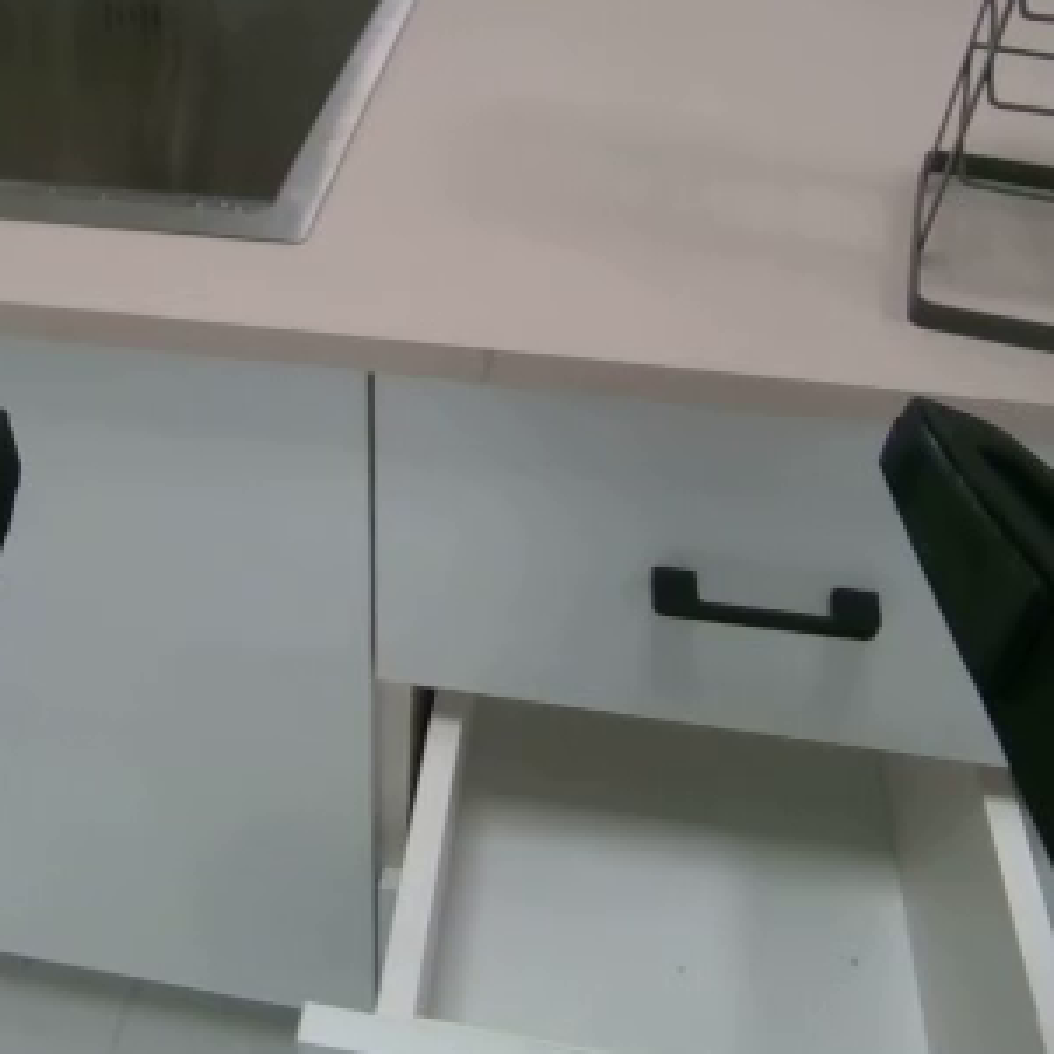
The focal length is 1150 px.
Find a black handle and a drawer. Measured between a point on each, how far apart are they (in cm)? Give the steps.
Black handle: at (852, 625), depth ≈ 52.3 cm
Drawer: at (705, 901), depth ≈ 72.6 cm
Difference in the image plane ≈ 19.4 cm
Depth difference = 72.6 - 52.3 = 20.3 cm
Total distance = √(difference in the image plane² + depth difference²) = √(19.4² + 20.3²) = 28.1 cm
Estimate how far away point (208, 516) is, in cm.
56.9
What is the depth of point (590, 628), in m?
0.577
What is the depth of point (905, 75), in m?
0.671
